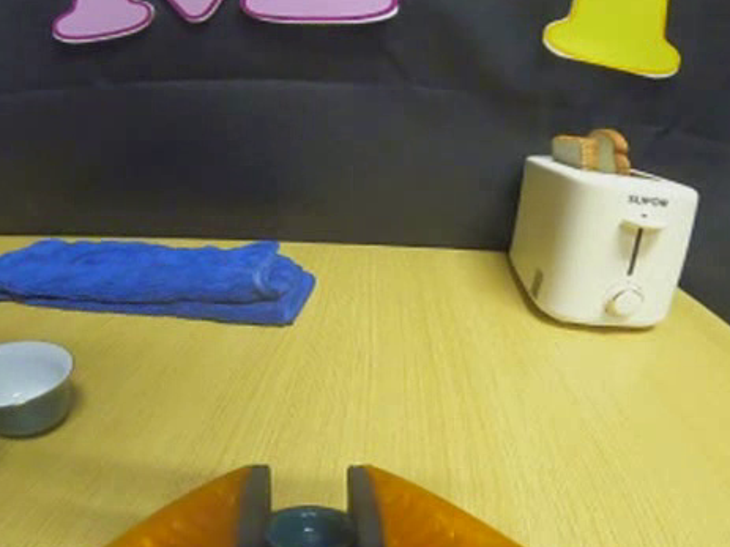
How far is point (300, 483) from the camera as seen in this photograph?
24.9cm

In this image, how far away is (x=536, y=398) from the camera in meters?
0.339

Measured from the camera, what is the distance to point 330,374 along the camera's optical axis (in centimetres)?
36.0

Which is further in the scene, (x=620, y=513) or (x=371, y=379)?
(x=371, y=379)

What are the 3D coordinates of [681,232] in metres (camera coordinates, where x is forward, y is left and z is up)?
(0.385, -0.283, 0.043)

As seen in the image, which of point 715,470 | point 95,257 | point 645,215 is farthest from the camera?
point 95,257

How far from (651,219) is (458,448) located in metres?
0.272

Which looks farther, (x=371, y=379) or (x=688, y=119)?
(x=688, y=119)

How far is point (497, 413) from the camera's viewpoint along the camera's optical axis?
32.0 centimetres

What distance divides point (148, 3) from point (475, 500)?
589 mm

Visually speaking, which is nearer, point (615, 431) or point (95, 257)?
point (615, 431)

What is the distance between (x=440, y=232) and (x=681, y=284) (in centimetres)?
36.4

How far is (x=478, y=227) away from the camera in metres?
0.609

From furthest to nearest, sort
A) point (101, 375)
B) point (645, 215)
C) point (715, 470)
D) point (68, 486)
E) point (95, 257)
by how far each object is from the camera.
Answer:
point (95, 257), point (645, 215), point (101, 375), point (715, 470), point (68, 486)

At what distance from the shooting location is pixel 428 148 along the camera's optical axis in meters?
0.549

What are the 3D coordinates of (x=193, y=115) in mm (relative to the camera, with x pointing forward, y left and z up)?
(517, 188, 203)

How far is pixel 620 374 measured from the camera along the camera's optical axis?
36.9cm

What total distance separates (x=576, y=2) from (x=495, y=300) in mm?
387

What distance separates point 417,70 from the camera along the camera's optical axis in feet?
1.636

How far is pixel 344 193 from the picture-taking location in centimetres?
58.1

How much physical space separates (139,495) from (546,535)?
214mm

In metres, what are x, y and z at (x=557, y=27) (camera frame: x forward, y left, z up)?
(0.466, -0.218, 0.304)

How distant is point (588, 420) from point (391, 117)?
394mm
